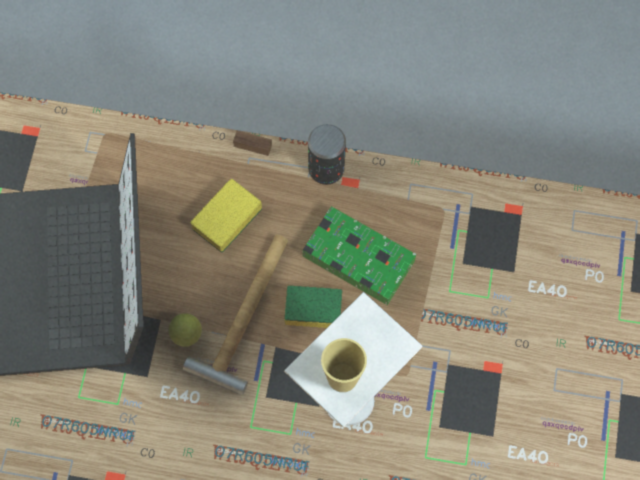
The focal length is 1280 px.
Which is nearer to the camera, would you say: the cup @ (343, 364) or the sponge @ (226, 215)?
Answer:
cup
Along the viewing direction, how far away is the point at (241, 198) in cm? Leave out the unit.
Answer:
228
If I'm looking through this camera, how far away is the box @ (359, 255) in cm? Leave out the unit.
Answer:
223
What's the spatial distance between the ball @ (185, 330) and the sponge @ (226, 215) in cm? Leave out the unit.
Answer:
23
